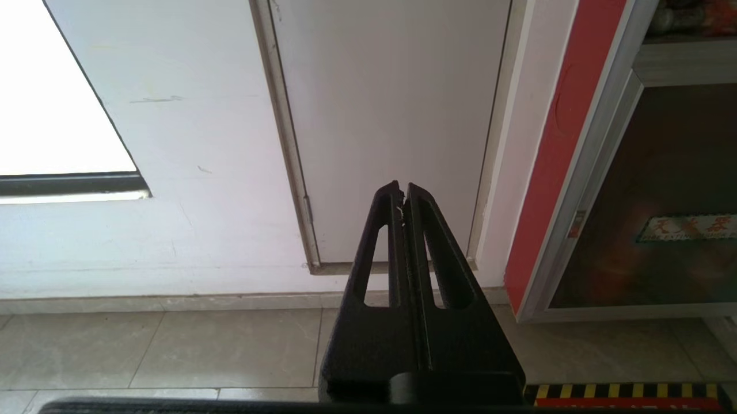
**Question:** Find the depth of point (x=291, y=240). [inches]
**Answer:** ~47.5 in

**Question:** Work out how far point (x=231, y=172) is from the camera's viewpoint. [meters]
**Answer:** ~1.035 m

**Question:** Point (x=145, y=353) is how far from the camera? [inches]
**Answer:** ~50.9 in

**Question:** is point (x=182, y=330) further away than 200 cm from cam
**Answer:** No

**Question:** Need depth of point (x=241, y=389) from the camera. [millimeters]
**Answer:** ~1187 mm

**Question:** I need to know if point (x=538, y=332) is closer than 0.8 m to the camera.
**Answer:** No

